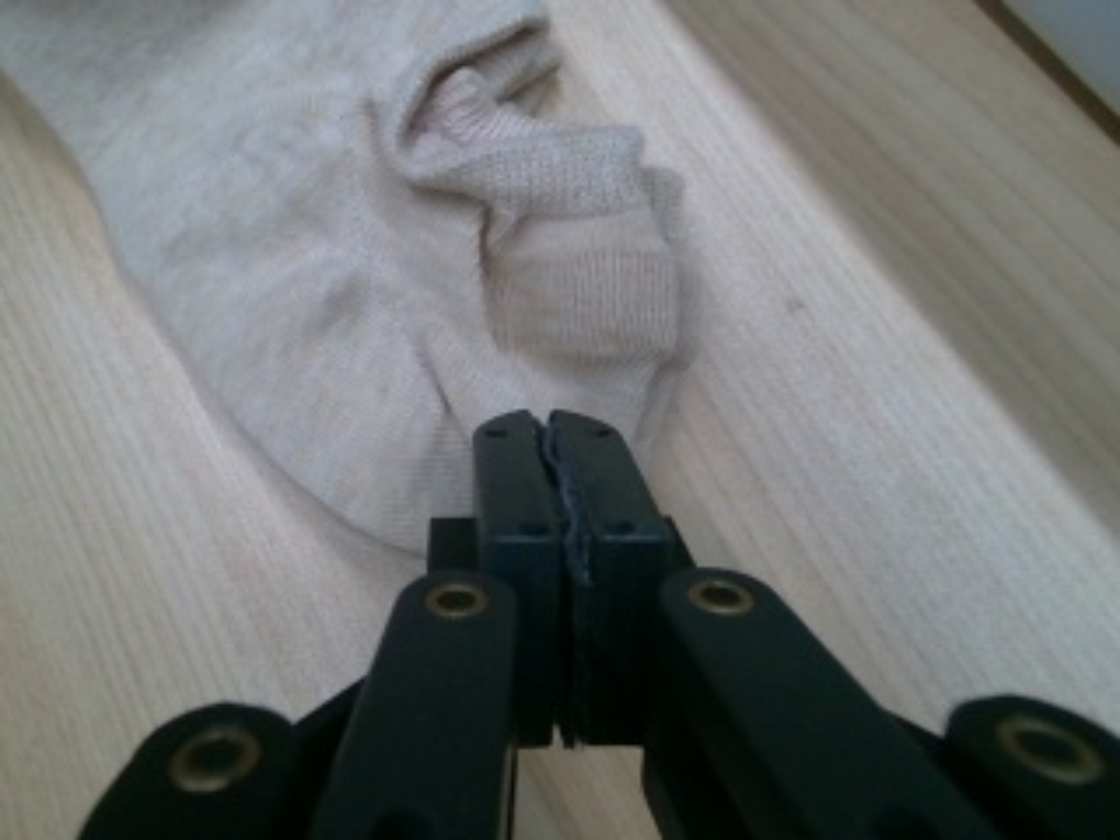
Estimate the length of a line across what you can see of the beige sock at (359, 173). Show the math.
Real span ≈ 8.7 cm
Endpoints: (154, 308), (550, 50)
Apparent span = √((550 − 154)² + (308 − 50)²) = 473 px
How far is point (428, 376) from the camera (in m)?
0.112
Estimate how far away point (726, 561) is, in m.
0.119
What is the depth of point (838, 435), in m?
0.121
